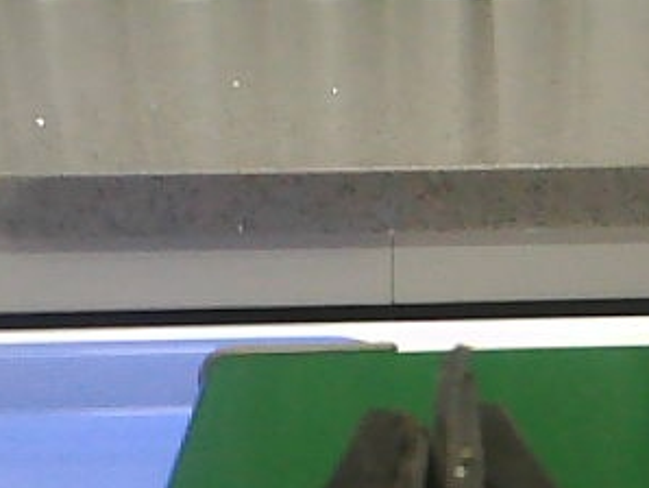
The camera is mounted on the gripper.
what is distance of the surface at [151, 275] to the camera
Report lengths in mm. 596
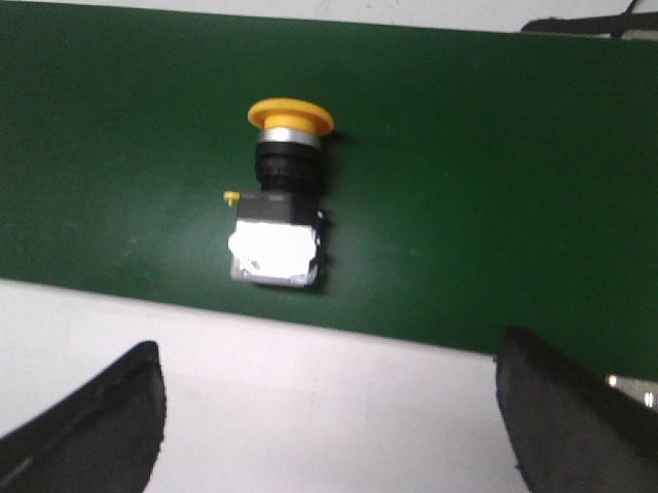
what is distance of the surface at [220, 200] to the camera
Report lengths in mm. 235
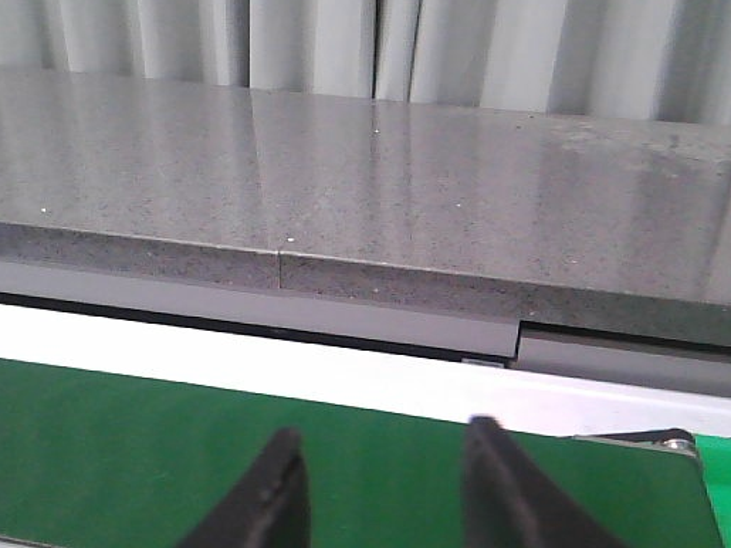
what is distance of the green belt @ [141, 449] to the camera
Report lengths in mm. 431
